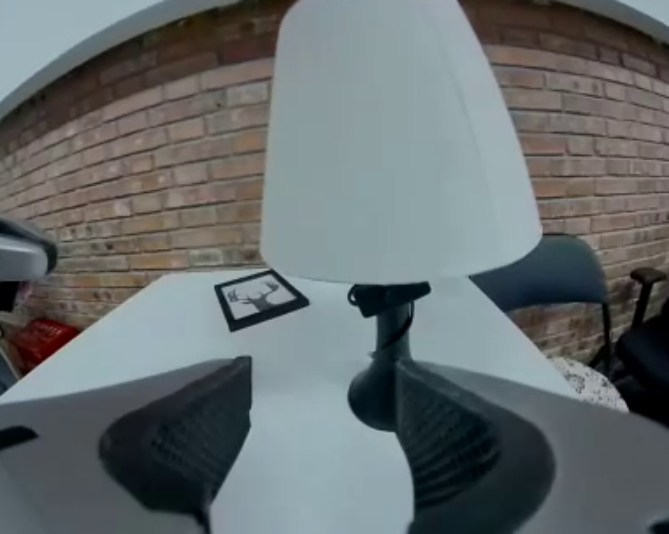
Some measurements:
How far would I have to move to get from the point at (371, 267) to the lamp at pixel (395, 125) in a straight line? Reply in plain English.
Estimated: 0.070 metres.

the depth at the lamp at pixel (395, 125)? Reply in plain English.
0.114 metres.

distance from camera to the point at (371, 267)? Reply in plain English.
About 0.126 metres.

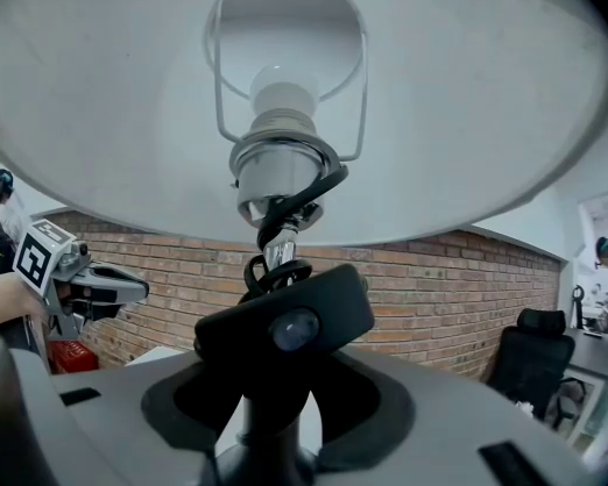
How far would I have to move to get from the point at (350, 294) to the point at (423, 341) in a straight line? Reply in plain English.
Estimated: 0.953 metres.

the depth at the point at (214, 279)? Reply in plain English.
0.665 metres.

distance from camera to the point at (340, 257)? Reply in plain English.
About 0.723 metres.

